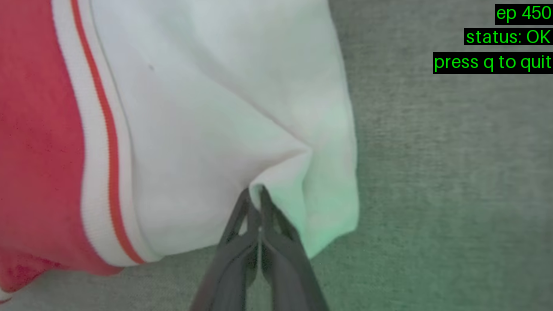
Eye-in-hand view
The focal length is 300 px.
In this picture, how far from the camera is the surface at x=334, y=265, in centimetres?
approx. 11.3 cm
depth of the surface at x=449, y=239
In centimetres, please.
approx. 10.4 cm
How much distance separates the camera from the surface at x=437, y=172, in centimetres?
approx. 10.1 cm
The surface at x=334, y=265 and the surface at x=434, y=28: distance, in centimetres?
approx. 8.7 cm
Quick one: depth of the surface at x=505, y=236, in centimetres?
approx. 10.0 cm
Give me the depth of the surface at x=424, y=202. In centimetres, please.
approx. 10.4 cm
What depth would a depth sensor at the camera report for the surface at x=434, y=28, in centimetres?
approx. 9.4 cm
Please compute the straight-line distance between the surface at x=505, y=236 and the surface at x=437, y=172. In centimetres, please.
approx. 2.9 cm
